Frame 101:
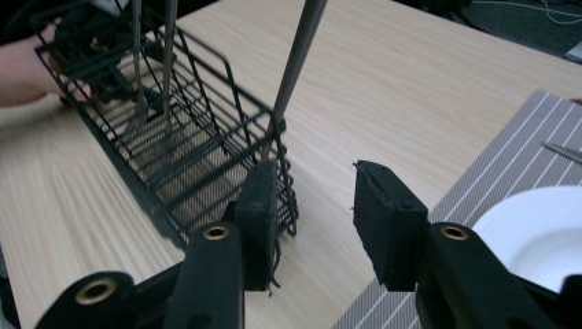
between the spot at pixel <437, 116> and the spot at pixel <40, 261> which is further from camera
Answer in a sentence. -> Of the two, the spot at pixel <437, 116> and the spot at pixel <40, 261>, the farther is the spot at pixel <437, 116>.
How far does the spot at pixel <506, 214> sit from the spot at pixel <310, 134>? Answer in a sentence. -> The spot at pixel <310, 134> and the spot at pixel <506, 214> are 18.6 centimeters apart.
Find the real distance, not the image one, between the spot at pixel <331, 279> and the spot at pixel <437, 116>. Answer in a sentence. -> The Euclidean distance from the spot at pixel <331, 279> to the spot at pixel <437, 116> measures 21.4 centimeters.
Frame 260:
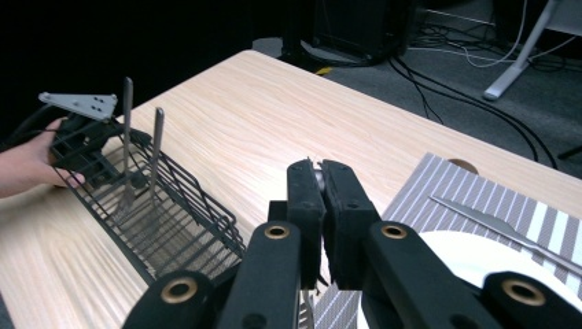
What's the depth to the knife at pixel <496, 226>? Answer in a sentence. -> The range from the camera to the knife at pixel <496, 226> is 36.5 centimeters.
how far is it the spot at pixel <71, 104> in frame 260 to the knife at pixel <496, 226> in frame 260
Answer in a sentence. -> A string stretched from the spot at pixel <71, 104> in frame 260 to the knife at pixel <496, 226> in frame 260 would measure 54.4 centimeters.
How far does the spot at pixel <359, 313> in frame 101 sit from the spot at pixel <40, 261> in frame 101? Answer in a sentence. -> Taking depth into account, the spot at pixel <40, 261> in frame 101 and the spot at pixel <359, 313> in frame 101 are 27.4 centimeters apart.
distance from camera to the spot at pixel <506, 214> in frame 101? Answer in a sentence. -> The spot at pixel <506, 214> in frame 101 is at a depth of 21.2 centimeters.
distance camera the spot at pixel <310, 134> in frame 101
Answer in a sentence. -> From where the picture was taken, the spot at pixel <310, 134> in frame 101 is about 32.2 centimeters away.
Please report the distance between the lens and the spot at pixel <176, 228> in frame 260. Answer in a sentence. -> Looking through the camera, the spot at pixel <176, 228> in frame 260 is about 39.6 centimeters away.
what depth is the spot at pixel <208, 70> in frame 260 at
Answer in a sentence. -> The range from the camera to the spot at pixel <208, 70> in frame 260 is 67.2 centimeters.
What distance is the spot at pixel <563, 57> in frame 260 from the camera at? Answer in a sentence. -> The spot at pixel <563, 57> in frame 260 has a depth from the camera of 175.3 centimeters.
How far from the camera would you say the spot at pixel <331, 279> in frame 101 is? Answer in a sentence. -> The distance between the lens and the spot at pixel <331, 279> in frame 101 is 23.0 centimeters.
